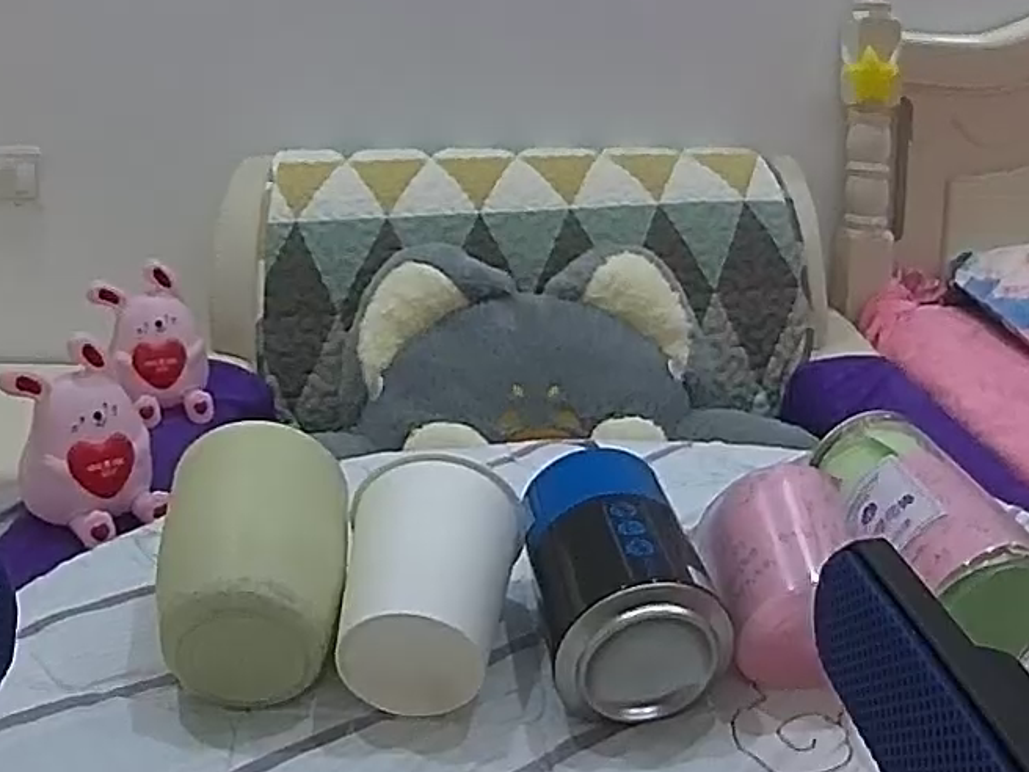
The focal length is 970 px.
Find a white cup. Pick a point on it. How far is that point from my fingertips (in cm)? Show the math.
Where the fingertips would meet: at (406, 519), depth ≈ 13.1 cm
White cup: at (427, 587), depth ≈ 32.0 cm
Ahead = object depth − fingertip depth = 32.0 − 13.1 = 18.9 cm
Right of the fingertips ≈ 0.7 cm
Down from the fingertips ≈ 7.5 cm
Distance = √(ahead² + right² + down²) = √(18.9² + 0.7² + 7.5²) = 20.3 cm
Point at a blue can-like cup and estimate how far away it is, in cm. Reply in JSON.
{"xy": [628, 603], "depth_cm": 30.4}
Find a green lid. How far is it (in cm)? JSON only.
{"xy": [1001, 604], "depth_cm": 28.7}
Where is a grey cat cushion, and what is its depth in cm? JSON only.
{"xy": [526, 352], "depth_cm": 98.7}
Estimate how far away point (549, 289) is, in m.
1.04
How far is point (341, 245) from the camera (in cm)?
114.3
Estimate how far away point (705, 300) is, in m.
1.09
